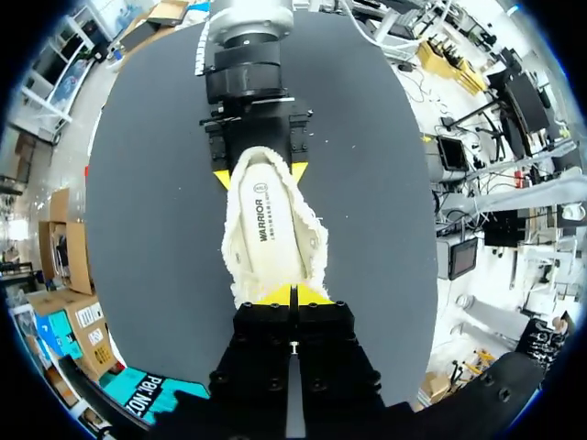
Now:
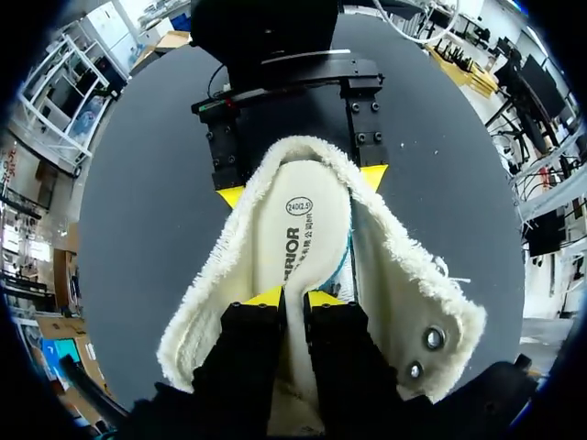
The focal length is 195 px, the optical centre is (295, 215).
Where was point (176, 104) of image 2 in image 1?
[175, 98]
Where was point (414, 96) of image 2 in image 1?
[353, 105]
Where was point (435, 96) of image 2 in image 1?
[374, 104]
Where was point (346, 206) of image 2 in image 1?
[278, 183]
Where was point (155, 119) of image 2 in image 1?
[157, 108]
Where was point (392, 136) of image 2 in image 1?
[323, 137]
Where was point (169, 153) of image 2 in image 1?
[173, 139]
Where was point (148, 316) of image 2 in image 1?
[158, 252]
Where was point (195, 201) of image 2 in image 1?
[195, 174]
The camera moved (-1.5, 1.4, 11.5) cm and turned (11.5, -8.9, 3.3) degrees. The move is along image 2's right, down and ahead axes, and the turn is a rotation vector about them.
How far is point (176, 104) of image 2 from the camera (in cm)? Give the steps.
Match in image 1: (175, 98)
Lens distortion: too large to triangulate
Depth ≈ 20.0 cm
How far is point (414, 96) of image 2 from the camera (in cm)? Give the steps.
Match in image 1: (353, 105)
Lens distortion: too large to triangulate
Depth ≈ 17.2 cm
